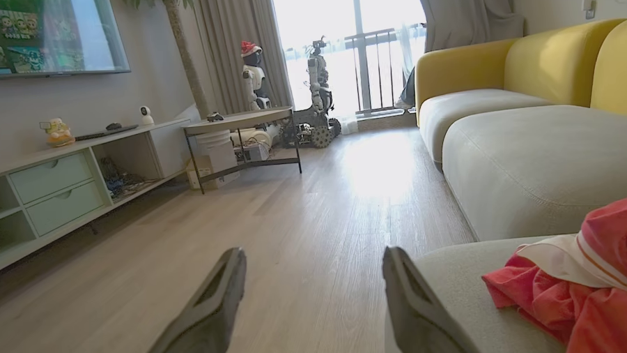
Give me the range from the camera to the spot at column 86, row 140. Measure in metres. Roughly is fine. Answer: 1.9
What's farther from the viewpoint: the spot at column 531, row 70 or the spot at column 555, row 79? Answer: spot at column 531, row 70
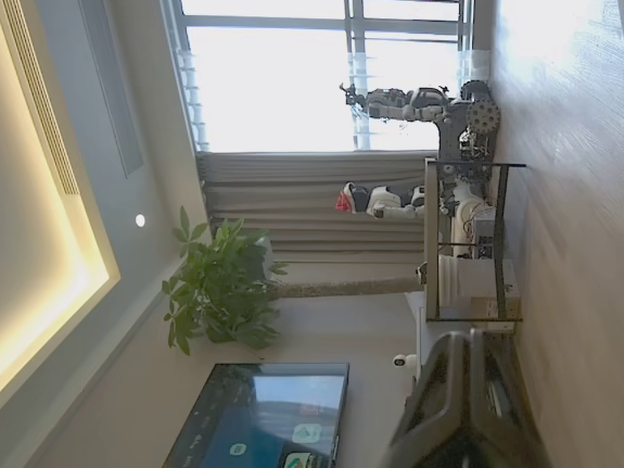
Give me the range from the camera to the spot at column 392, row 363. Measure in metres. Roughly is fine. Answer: 2.8
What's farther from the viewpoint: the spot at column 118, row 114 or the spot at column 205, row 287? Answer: spot at column 118, row 114
